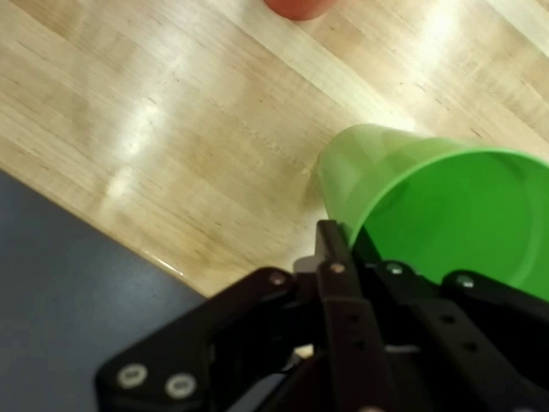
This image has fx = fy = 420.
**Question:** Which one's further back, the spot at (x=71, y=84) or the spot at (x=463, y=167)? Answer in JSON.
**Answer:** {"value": "spot at (x=71, y=84)"}

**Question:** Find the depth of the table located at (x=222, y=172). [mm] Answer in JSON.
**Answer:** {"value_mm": 315}

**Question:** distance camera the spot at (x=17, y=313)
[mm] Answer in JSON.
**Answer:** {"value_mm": 1231}

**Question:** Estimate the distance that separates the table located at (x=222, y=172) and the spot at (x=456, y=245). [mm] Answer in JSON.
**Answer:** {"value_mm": 170}

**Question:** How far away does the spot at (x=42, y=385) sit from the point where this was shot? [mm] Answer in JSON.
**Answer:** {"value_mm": 1264}

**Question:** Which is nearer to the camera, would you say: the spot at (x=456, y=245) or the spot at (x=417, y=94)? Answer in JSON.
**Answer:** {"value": "spot at (x=456, y=245)"}

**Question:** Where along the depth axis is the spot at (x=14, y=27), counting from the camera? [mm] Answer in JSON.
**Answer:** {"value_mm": 283}

